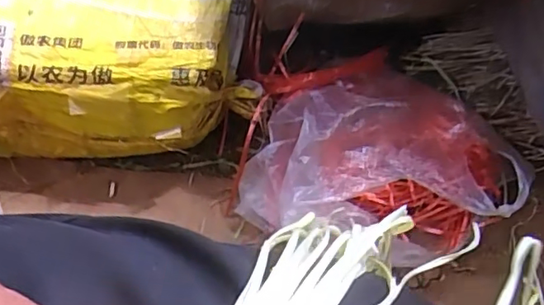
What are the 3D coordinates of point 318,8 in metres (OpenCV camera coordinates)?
(0.072, -0.223, 0.891)

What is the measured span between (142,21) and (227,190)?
9.95 inches

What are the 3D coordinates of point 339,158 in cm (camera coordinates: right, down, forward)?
(8.5, 0.8, 71.6)

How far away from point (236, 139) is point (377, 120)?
222mm

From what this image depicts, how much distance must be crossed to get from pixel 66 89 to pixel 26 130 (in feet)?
0.375

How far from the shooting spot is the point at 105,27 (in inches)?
27.72

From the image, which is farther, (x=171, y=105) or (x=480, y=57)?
(x=480, y=57)

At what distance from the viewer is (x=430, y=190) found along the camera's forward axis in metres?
0.757

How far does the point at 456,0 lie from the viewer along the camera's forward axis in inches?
34.54

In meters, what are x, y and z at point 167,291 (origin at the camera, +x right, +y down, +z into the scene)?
(-0.062, 0.083, 0.342)

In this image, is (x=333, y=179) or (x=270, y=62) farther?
(x=270, y=62)

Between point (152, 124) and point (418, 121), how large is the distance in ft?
1.227

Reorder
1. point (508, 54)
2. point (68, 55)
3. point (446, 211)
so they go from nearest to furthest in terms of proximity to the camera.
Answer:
point (68, 55) → point (446, 211) → point (508, 54)

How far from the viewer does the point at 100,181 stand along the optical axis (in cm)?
78.1

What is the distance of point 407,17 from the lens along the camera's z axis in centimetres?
90.1

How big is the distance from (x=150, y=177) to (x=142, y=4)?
23.2 cm

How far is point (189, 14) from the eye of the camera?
72.4cm

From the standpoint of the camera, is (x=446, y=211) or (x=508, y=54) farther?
(x=508, y=54)

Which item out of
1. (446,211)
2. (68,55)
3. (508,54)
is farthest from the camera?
(508,54)

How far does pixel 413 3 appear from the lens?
34.44 inches

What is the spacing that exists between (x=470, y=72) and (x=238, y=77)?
40.6 cm

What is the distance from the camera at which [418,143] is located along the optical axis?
0.813 m

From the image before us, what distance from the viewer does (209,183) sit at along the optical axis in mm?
798
